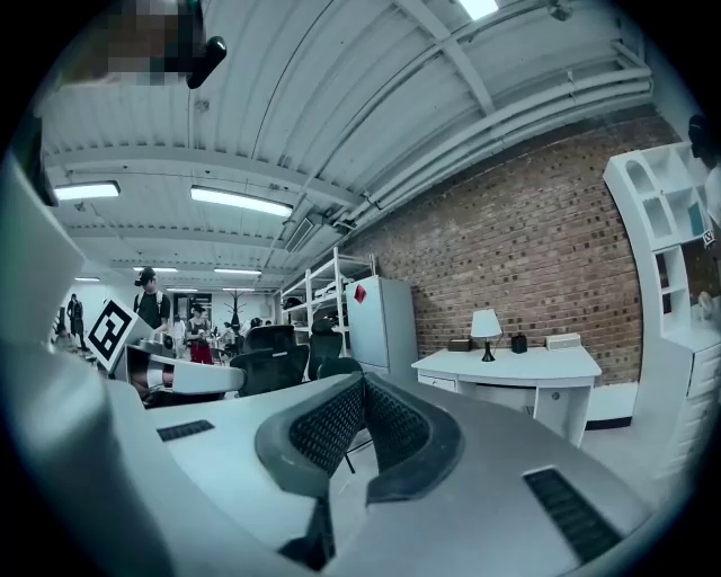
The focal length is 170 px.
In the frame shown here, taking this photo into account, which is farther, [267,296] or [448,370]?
[267,296]

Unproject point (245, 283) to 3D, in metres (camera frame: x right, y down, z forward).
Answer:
(-3.328, -0.219, 4.131)

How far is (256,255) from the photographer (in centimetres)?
371.1

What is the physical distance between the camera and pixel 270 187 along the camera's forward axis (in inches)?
72.41

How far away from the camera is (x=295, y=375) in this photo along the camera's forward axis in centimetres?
104.9

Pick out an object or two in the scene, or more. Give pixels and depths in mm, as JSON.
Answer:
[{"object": "desk", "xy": [513, 366], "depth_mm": 814}]

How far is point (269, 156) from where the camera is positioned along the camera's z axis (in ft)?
4.59

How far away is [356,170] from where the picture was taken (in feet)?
6.01

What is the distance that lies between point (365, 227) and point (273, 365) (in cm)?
232.7

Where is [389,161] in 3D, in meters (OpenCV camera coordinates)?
(0.284, -1.537, 1.717)

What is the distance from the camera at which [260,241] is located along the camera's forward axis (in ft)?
10.06

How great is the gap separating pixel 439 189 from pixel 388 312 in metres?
1.48

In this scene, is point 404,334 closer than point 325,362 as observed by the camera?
No

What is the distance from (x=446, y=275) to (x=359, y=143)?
5.439ft

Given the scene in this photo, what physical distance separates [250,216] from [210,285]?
299.7 centimetres

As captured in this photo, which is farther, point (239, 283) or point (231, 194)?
point (239, 283)

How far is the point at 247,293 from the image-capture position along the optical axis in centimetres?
402.9

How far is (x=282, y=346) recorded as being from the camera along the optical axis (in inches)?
38.26
